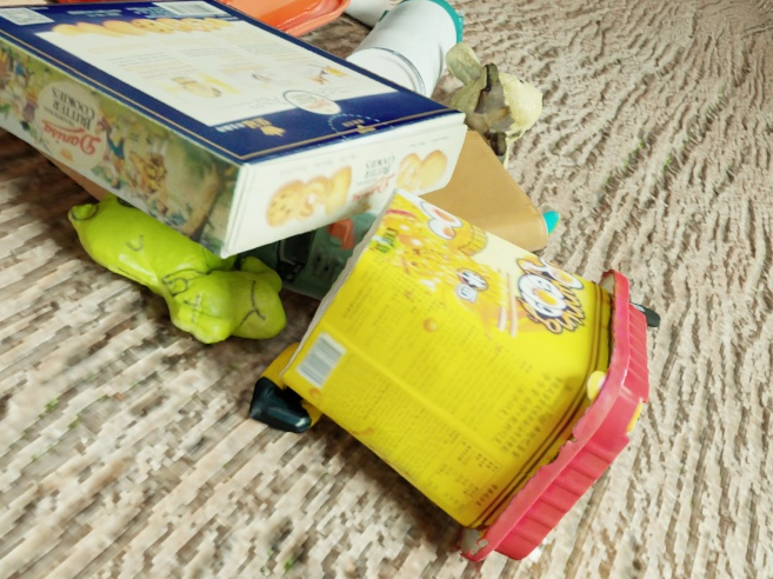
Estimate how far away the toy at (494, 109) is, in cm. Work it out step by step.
Opposite edges: (447, 53), (534, 124)
Actual size ≈ 8.3 cm
Size in pixels = √((534 - 447)² + (124 - 53)²) = 112 px
Focal length ≈ 1080 px
Distance = focal length · actual size / size in pixels = 1080 · 8.3 / 112 = 80.0 cm
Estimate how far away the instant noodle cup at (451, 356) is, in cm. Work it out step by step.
Opposite edges: (335, 280), (611, 464)
Actual size ≈ 14.1 cm
Size in pixels = √((611 - 335)² + (464 - 280)²) = 332 px
Distance = focal length · actual size / size in pixels = 1080 · 14.1 / 332 = 45.9 cm
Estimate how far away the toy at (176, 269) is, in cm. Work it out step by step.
Opposite edges: (69, 219), (285, 314)
Actual size ≈ 10.9 cm
Size in pixels = √((285 - 69)² + (314 - 219)²) = 236 px
Distance = focal length · actual size / size in pixels = 1080 · 10.9 / 236 = 49.9 cm
